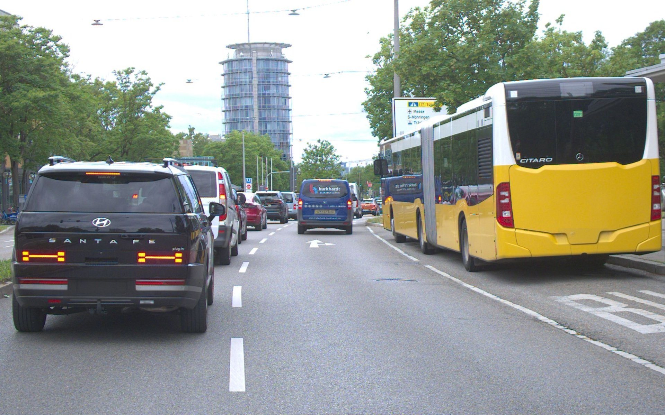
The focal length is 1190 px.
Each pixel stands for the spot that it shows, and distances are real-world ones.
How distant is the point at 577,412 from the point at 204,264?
13.2 ft

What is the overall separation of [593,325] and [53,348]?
576cm

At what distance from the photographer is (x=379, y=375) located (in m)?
9.67

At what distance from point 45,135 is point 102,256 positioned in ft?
227

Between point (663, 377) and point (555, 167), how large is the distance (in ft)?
27.4

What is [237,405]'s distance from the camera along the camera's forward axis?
837 cm

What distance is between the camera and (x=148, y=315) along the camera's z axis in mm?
10634

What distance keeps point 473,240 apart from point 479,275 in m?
1.51

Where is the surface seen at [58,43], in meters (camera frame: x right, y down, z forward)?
(-17.06, -9.94, 74.34)

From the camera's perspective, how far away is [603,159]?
700 inches

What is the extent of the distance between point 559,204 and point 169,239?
8.65m

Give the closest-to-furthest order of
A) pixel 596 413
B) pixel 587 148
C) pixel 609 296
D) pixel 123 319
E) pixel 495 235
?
pixel 596 413, pixel 123 319, pixel 609 296, pixel 587 148, pixel 495 235

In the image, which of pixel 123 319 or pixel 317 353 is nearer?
pixel 317 353

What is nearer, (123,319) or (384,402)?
(384,402)

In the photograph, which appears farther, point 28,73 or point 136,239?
point 28,73

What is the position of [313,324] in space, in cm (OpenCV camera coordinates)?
(-18, 133, 1311)

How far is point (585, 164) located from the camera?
17704 millimetres

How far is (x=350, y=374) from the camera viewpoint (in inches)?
385

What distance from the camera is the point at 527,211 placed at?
17666 mm

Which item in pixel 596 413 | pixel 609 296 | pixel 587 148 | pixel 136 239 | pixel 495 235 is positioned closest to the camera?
pixel 596 413

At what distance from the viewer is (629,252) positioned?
1771 cm

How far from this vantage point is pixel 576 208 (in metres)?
17.7

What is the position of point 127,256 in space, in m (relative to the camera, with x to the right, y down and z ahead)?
(-1.81, 0.47, 10.61)
